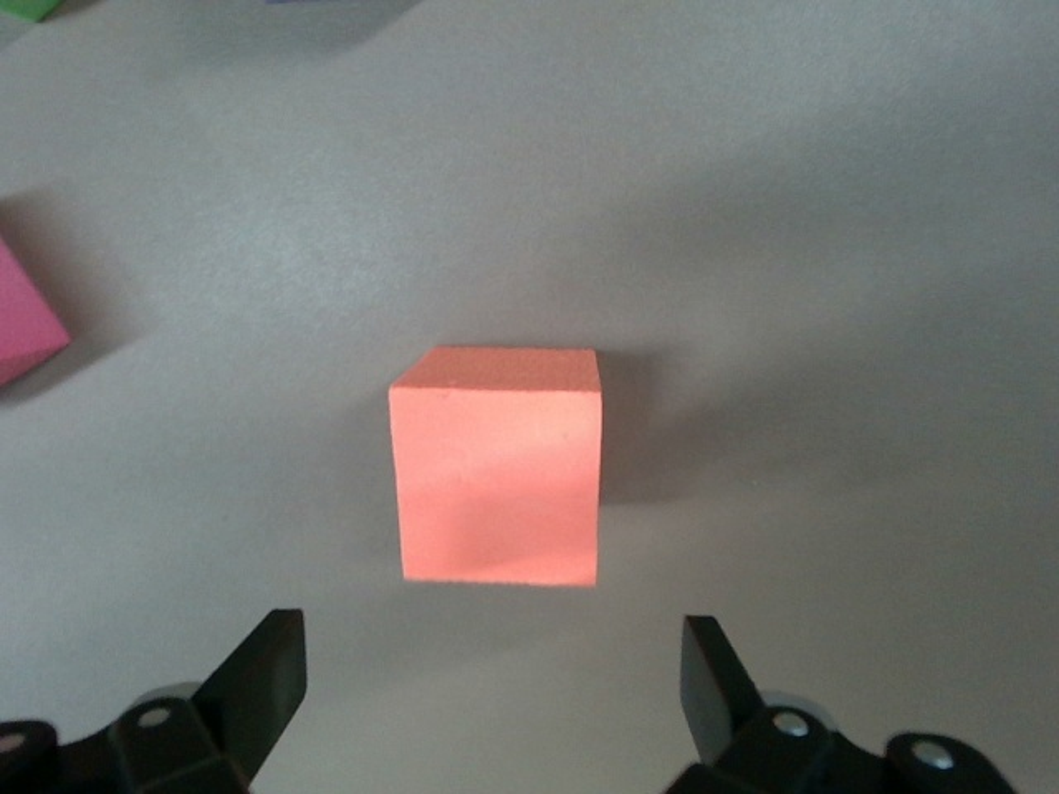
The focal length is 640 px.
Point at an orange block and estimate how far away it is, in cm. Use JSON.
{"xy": [497, 472], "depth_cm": 18.6}
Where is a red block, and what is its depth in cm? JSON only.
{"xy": [25, 323], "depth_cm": 23.0}
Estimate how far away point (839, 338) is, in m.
0.225
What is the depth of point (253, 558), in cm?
26.6
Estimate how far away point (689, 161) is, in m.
0.213
